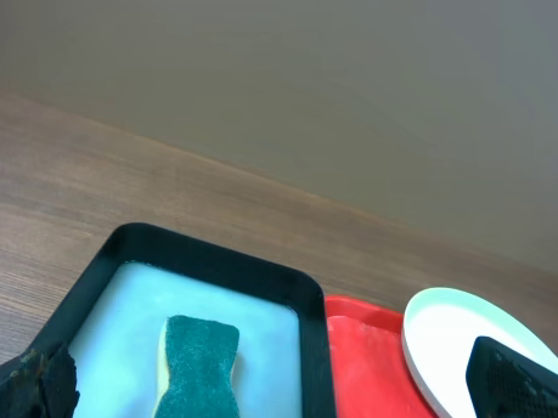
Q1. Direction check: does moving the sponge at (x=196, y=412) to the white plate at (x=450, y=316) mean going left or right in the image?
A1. Right.

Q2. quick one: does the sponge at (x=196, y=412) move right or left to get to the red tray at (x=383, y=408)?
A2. Right.

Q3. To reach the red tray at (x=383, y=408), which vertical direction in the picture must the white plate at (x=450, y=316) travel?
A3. Down.

